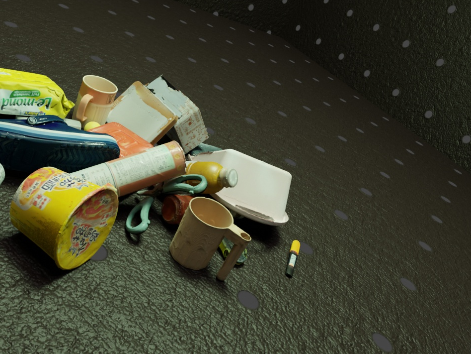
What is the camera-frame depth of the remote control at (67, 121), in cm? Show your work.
Opposite edges: (16, 115), (81, 126)
Physical size across the line of sight ≈ 14.2 cm
Size in pixels = √((81 − 16)² + (126 − 115)²) = 66 px
Focal length ≈ 460 px
Depth = focal length × physical size ÷ size in pixels = 460 × 14.2 ÷ 66 = 99.0 cm
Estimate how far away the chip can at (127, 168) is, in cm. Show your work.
Opposite edges: (72, 176), (178, 143)
Physical size across the line of sight ≈ 20.1 cm
Size in pixels = √((178 − 72)² + (176 − 143)²) = 111 px
Depth = focal length × physical size ÷ size in pixels = 460 × 20.1 ÷ 111 = 83.3 cm
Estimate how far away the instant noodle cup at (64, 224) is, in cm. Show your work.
Opposite edges: (27, 176), (102, 244)
Physical size across the line of sight ≈ 15.4 cm
Size in pixels = √((102 − 27)² + (244 − 176)²) = 101 px
Depth = focal length × physical size ÷ size in pixels = 460 × 15.4 ÷ 101 = 70.1 cm
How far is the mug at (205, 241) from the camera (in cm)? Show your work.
Opposite edges: (218, 202), (186, 268)
Physical size across the line of sight ≈ 13.0 cm
Size in pixels = √((218 − 186)² + (268 − 202)²) = 73 px
Depth = focal length × physical size ÷ size in pixels = 460 × 13.0 ÷ 73 = 81.9 cm
